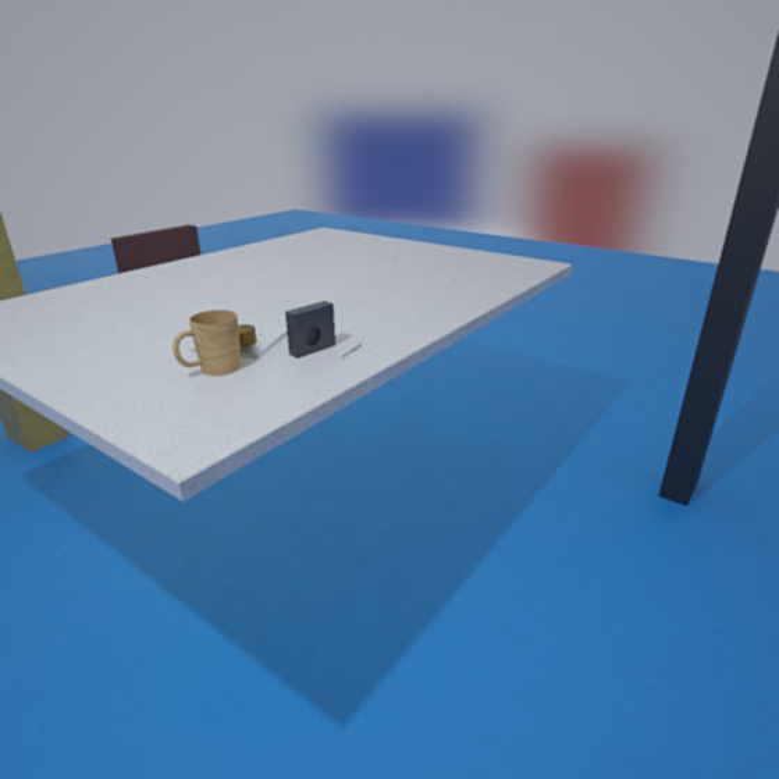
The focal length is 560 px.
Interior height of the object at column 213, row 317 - 88 mm
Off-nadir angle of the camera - 63 deg
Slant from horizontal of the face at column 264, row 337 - 2 deg
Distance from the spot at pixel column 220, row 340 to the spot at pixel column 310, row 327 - 167 mm
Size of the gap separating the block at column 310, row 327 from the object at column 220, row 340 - 81 mm
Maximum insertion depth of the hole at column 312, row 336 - 10 mm
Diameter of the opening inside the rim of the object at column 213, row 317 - 71 mm
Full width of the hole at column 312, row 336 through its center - 35 mm
